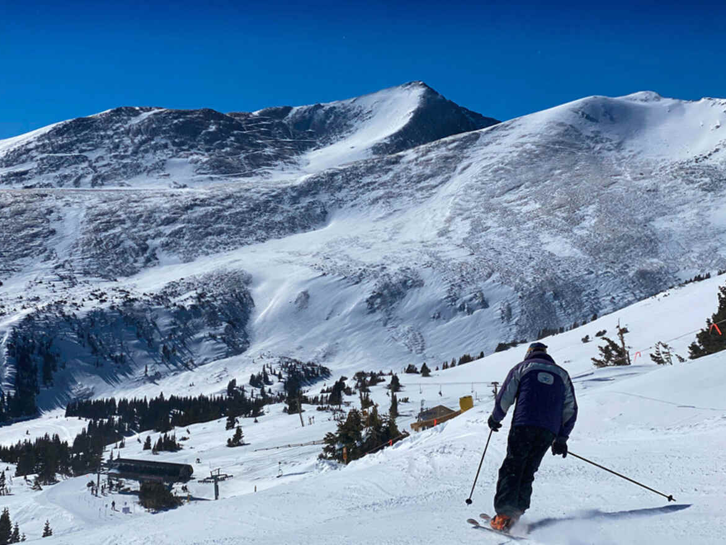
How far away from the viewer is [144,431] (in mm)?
70563

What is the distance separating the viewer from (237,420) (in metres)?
59.4

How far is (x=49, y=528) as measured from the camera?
34.3 meters

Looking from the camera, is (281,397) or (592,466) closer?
(592,466)

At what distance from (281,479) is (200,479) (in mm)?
12079

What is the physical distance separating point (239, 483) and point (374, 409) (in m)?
16.5

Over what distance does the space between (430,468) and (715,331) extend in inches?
986

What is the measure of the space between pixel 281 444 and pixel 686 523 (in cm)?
4207

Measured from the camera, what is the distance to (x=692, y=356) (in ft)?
104

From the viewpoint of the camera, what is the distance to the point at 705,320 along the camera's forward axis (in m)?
40.3

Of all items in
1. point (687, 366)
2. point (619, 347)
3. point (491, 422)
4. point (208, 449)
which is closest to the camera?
point (491, 422)

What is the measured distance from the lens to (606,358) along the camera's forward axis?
127 feet

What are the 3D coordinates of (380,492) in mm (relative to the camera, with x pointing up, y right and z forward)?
(-3705, 300, 10758)

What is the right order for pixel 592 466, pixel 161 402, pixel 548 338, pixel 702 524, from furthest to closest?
pixel 161 402, pixel 548 338, pixel 592 466, pixel 702 524

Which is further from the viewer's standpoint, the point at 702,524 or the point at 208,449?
the point at 208,449

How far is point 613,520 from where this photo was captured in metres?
6.90

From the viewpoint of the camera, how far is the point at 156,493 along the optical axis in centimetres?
4082

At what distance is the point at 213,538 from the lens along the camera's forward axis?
8226 millimetres

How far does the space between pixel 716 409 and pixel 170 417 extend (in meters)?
68.0

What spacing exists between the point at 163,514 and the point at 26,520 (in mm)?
34299

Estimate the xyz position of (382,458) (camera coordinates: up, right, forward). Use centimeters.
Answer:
(-474, 50, 1629)

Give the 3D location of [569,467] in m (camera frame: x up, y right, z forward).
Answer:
(-3.21, 3.40, 10.60)

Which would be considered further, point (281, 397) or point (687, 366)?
point (281, 397)
